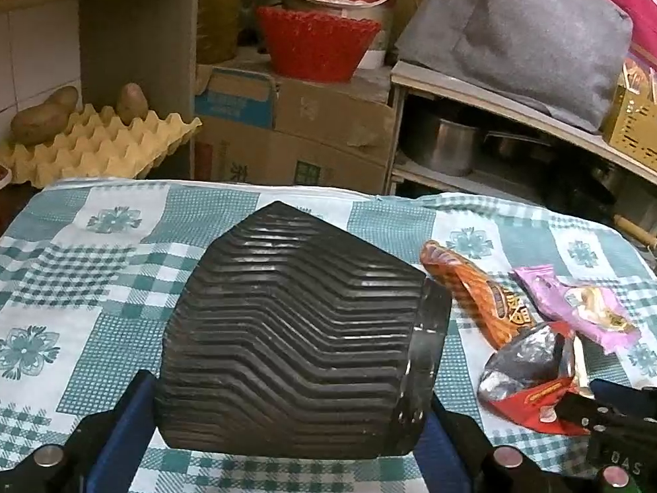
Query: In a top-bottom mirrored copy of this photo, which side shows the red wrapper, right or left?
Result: Right
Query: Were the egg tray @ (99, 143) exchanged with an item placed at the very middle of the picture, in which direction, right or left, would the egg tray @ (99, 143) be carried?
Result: Right
